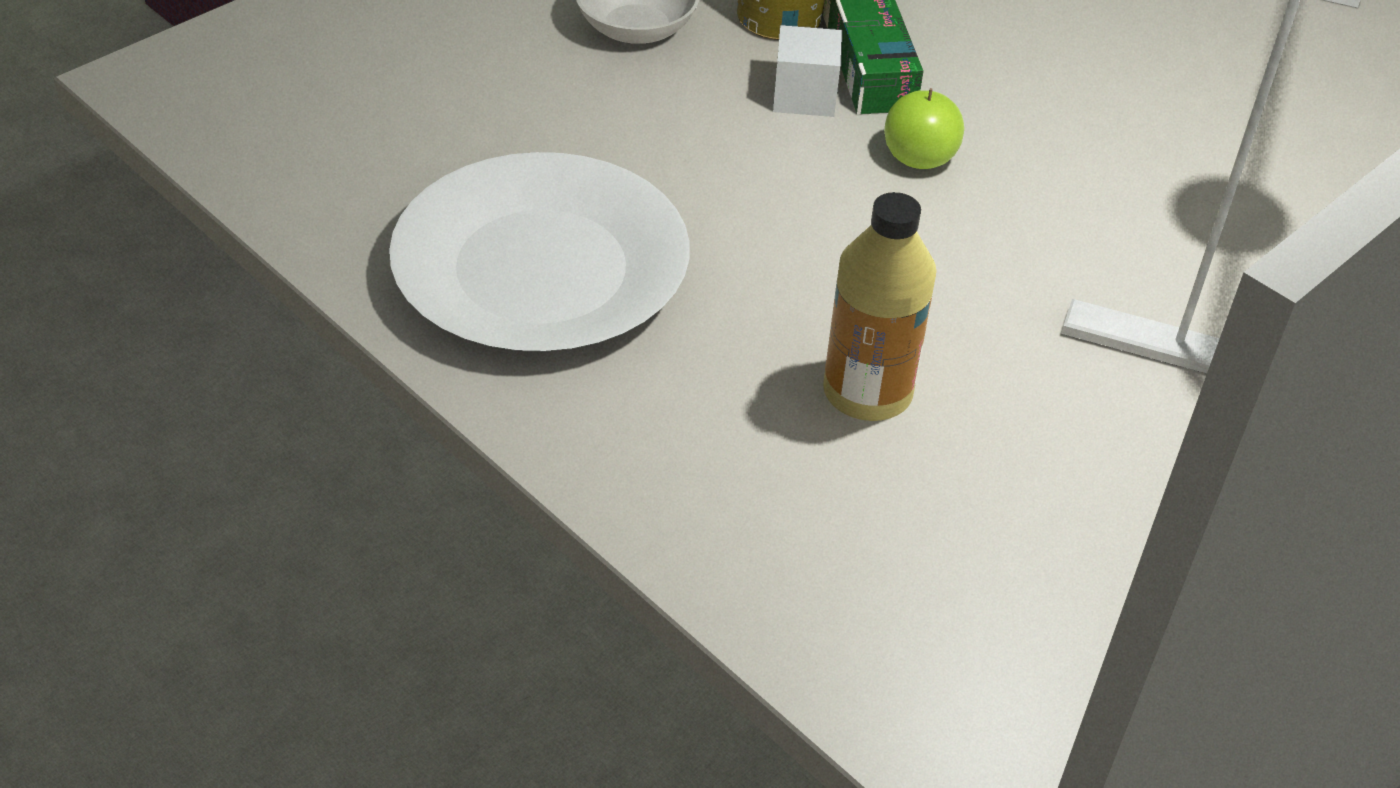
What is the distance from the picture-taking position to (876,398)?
1150mm

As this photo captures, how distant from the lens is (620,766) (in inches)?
77.15

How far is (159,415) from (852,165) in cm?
128.3

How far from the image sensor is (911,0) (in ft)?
4.989

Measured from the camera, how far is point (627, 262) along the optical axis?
126.0 cm

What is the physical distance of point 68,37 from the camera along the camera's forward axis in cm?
288.3

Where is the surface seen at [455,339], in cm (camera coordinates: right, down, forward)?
(-17.1, -3.8, 120.4)

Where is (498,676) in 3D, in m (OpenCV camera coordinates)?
(-0.238, 0.334, 2.037)

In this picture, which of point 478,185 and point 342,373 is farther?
point 342,373

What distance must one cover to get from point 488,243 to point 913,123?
33.6cm

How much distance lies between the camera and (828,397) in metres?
1.176

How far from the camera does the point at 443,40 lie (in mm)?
1450

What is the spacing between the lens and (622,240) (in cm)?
127.6

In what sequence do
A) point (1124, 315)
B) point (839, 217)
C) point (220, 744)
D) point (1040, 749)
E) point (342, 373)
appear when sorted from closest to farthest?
1. point (1040, 749)
2. point (1124, 315)
3. point (839, 217)
4. point (220, 744)
5. point (342, 373)

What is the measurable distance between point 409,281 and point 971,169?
45.3 centimetres

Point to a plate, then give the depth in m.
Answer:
(539,251), 1.265 m

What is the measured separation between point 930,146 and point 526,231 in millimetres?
315

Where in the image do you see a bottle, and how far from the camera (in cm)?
(880, 313), 109.5 cm

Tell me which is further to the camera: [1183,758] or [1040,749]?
[1040,749]
